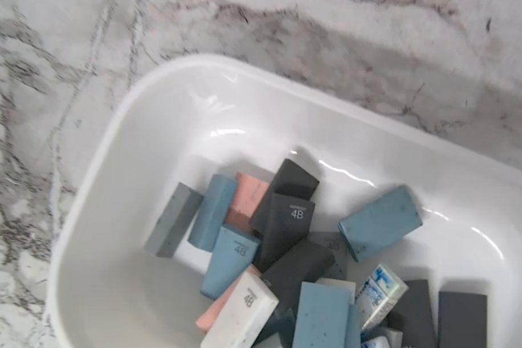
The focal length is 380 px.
In the camera view, which way is the blue-grey eraser @ (186,199) from the blue eraser @ (380,225): left or right?
Answer:
left
Is the blue eraser @ (380,225) under 0.04 m across? Return a boolean.
Answer:
true
